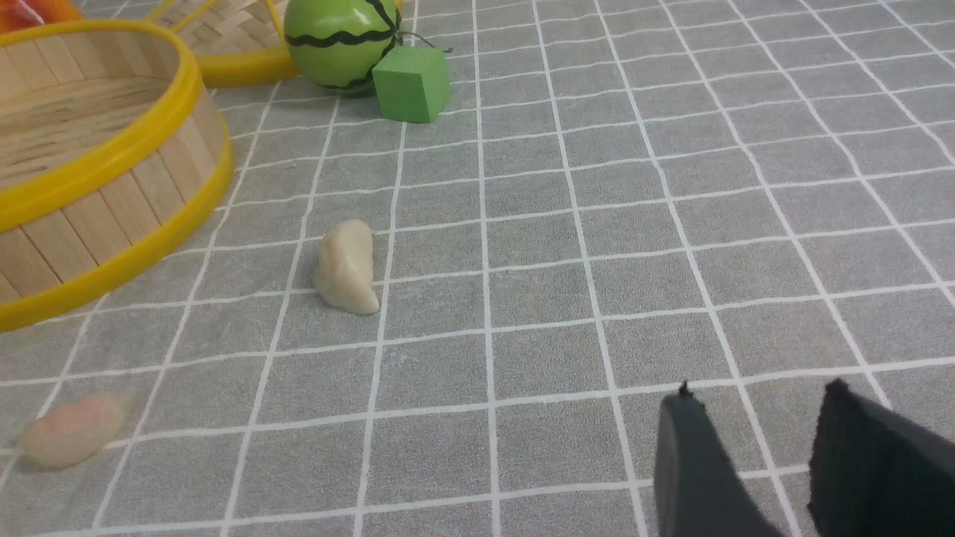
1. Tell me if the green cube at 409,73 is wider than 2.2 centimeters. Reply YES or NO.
YES.
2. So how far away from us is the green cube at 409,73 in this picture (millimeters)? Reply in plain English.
The camera sees the green cube at 409,73 at a depth of 408 millimeters.
